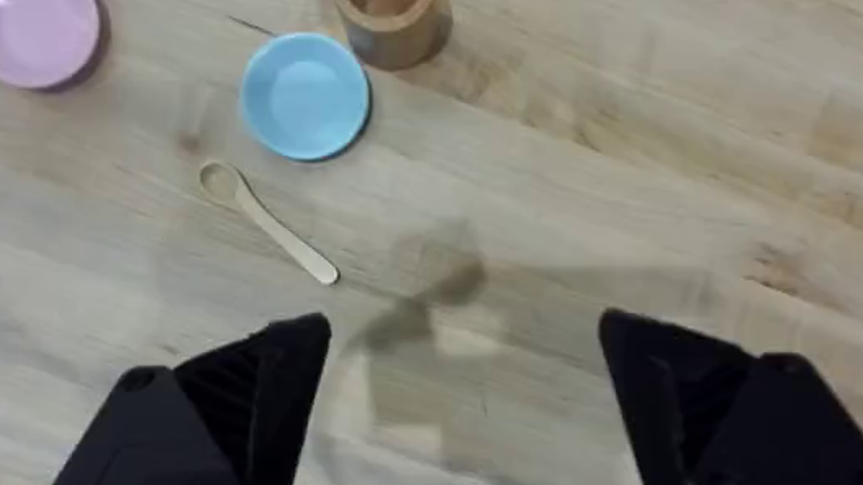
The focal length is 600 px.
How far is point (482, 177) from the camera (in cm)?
38.8
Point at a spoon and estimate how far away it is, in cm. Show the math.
Location: (267, 223)
Edges: (204, 163), (325, 284)
Size in the image = √((325 − 204)² + (284 − 163)²) = 171 px
True size ≈ 10.9 cm
Depth = focal length × true size ÷ size in the image = 600 × 10.9 ÷ 171 = 38.2 cm
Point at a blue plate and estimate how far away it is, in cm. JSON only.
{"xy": [307, 94], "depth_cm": 38.1}
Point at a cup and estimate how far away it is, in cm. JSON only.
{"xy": [395, 27], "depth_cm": 32.8}
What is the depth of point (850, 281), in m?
0.397
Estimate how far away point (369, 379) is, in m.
0.385
